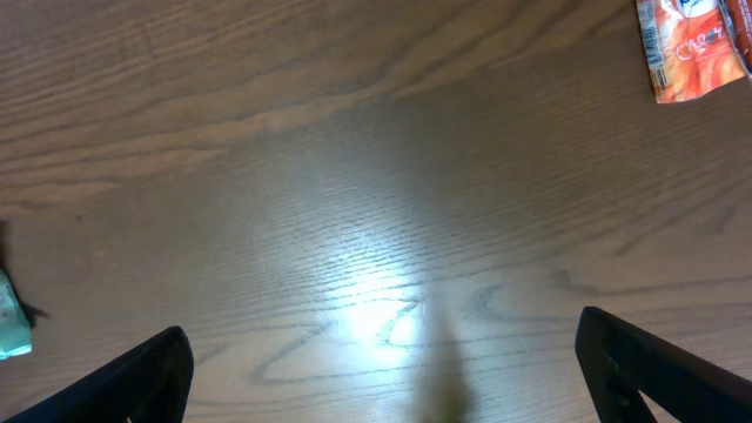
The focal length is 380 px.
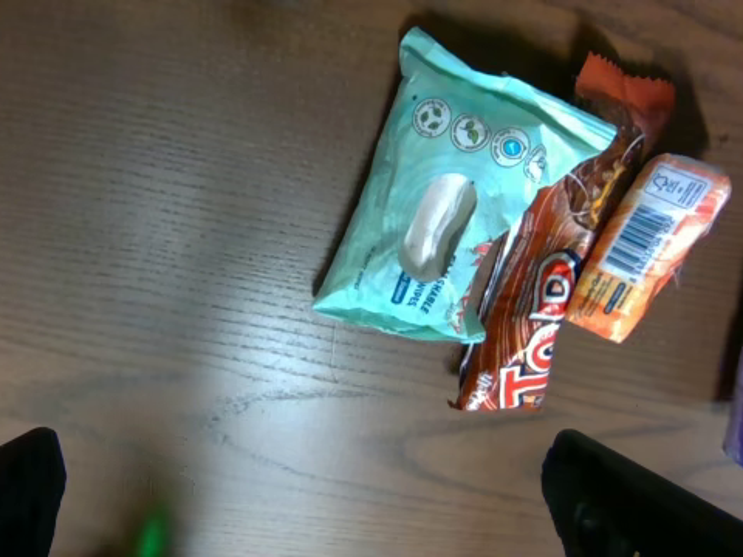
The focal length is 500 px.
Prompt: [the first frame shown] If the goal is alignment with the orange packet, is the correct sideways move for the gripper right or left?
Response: right

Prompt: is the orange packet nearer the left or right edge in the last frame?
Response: right

